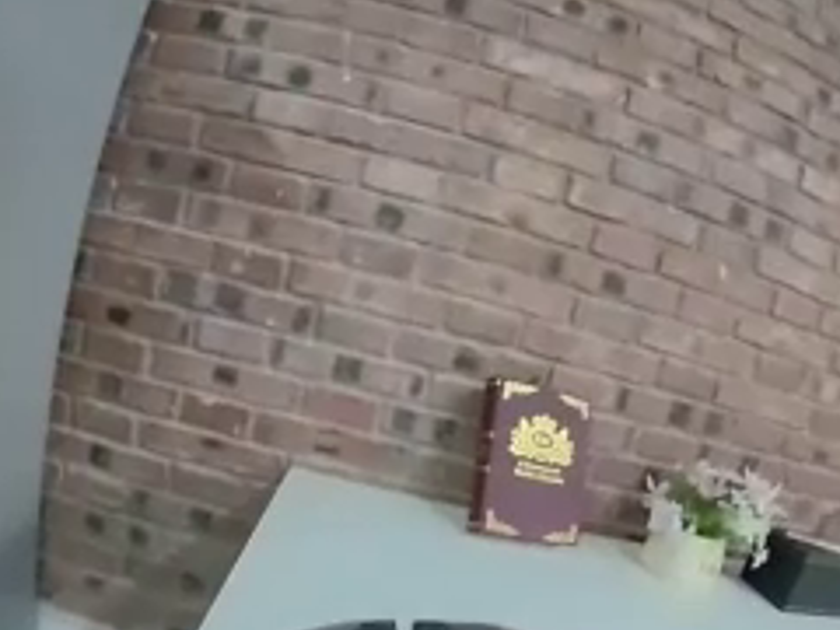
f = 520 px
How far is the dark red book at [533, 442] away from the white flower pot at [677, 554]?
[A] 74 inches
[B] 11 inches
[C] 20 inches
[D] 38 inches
B

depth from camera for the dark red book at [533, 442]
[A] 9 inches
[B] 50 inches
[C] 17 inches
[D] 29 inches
D

